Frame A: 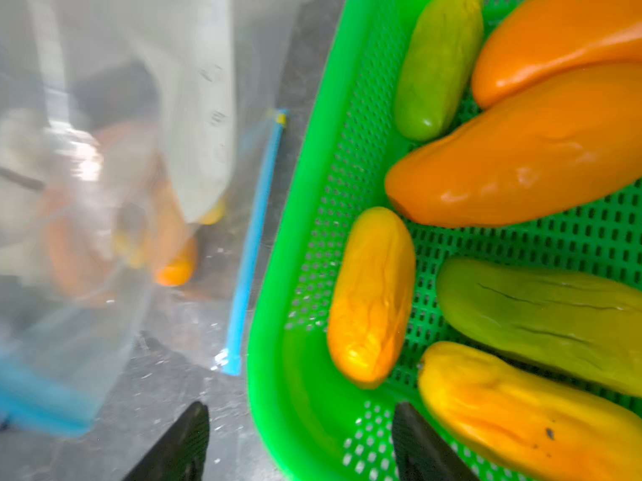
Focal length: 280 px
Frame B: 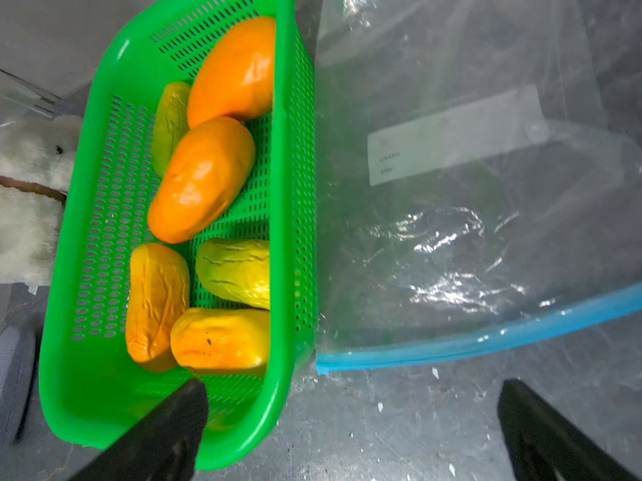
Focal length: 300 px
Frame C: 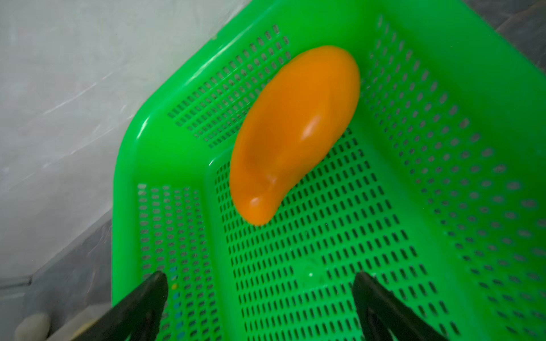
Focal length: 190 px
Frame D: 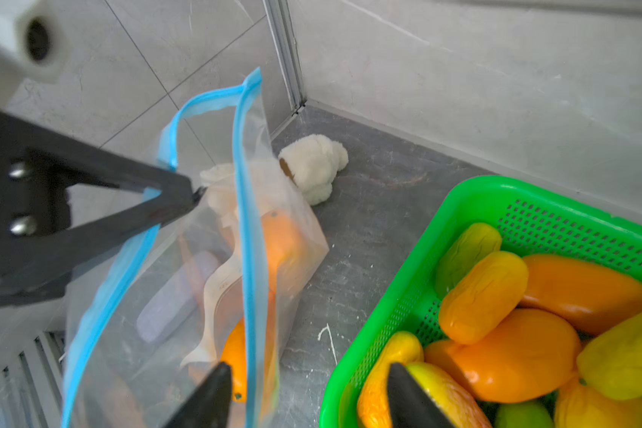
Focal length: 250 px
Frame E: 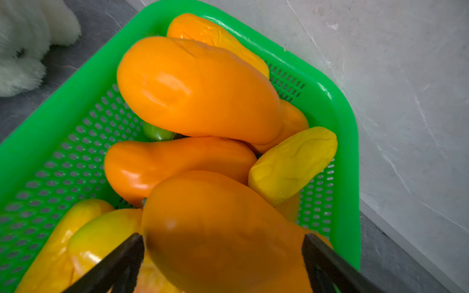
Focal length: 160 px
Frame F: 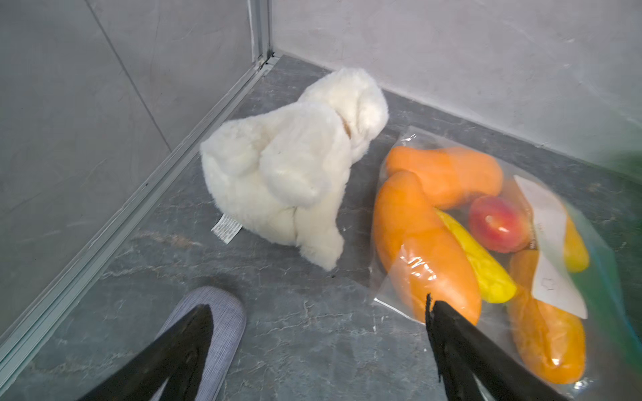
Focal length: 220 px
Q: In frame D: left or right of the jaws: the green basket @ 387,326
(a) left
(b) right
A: b
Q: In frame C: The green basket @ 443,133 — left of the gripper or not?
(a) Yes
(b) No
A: b
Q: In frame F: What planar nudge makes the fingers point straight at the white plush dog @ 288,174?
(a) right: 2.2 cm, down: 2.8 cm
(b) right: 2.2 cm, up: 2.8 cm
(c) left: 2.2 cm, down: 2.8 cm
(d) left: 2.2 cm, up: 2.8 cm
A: d
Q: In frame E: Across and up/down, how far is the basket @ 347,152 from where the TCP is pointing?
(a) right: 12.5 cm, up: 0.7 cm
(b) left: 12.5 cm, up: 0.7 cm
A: a
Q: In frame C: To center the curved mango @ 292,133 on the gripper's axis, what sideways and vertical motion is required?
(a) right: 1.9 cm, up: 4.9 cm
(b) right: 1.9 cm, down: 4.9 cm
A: a
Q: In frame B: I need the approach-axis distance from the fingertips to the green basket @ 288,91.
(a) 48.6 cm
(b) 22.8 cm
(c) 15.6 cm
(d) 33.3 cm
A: c
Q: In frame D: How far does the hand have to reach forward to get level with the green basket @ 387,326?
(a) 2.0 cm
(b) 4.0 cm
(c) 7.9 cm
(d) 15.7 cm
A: d
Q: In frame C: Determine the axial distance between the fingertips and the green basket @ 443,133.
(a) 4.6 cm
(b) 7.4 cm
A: a
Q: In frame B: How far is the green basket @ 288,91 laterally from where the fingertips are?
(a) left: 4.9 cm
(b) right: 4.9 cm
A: a
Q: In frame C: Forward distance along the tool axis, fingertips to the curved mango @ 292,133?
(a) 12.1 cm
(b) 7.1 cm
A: b
